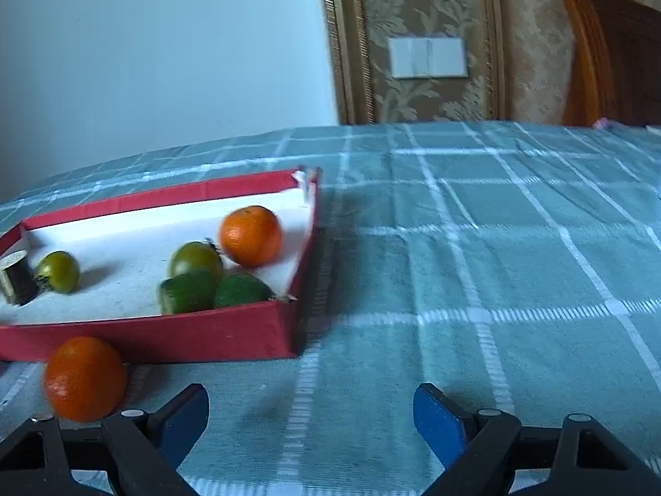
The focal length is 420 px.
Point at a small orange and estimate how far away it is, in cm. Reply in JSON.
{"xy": [249, 231], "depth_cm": 26.5}
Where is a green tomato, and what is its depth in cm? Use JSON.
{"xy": [59, 269], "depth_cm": 26.9}
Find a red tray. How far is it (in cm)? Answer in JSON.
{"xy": [123, 241], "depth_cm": 34.8}
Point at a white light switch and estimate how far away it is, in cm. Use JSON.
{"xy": [413, 56], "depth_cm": 76.2}
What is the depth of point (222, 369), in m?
0.20
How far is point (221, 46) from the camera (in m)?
0.77
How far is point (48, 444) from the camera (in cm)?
6.9
